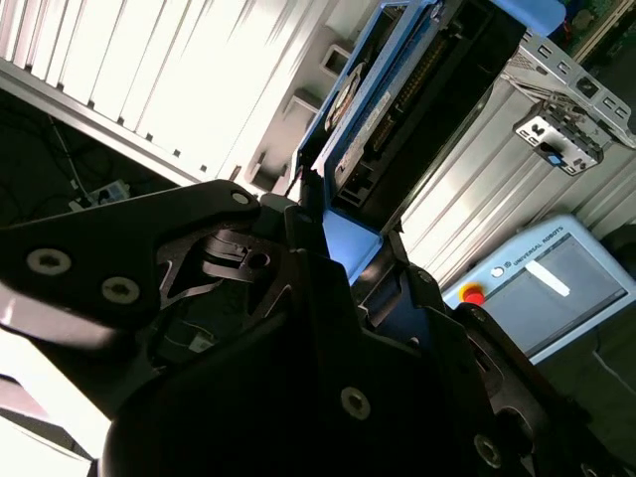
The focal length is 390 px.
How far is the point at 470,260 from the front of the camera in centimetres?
60.3

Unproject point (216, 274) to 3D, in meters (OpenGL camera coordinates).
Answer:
(-0.027, -0.010, -0.107)

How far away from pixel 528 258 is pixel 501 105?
0.22m

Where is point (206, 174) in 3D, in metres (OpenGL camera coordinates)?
(-0.152, 0.086, -0.542)

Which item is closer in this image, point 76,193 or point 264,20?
point 264,20

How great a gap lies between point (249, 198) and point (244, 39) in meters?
0.42

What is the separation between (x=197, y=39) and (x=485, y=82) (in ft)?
1.43

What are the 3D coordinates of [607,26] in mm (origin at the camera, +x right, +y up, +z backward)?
(317, 229, -423)

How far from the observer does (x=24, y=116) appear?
4.340 feet

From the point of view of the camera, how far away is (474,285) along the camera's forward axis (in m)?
0.58

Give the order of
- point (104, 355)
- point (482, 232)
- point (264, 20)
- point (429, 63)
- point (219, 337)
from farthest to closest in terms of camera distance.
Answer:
point (219, 337) → point (482, 232) → point (264, 20) → point (429, 63) → point (104, 355)

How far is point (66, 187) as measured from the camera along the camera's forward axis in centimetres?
144.1

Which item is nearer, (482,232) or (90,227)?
(90,227)

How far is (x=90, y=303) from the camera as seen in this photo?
0.207 ft

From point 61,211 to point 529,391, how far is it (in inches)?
68.24

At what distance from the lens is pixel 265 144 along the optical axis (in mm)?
514

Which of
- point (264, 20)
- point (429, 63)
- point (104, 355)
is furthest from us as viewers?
point (264, 20)

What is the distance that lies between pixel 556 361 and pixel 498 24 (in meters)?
2.12

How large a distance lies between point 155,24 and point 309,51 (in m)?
0.18

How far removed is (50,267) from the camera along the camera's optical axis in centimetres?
6.5

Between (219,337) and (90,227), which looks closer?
(90,227)

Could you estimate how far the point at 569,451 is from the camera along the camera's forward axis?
0.09 meters

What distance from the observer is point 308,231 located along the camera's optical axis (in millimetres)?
111
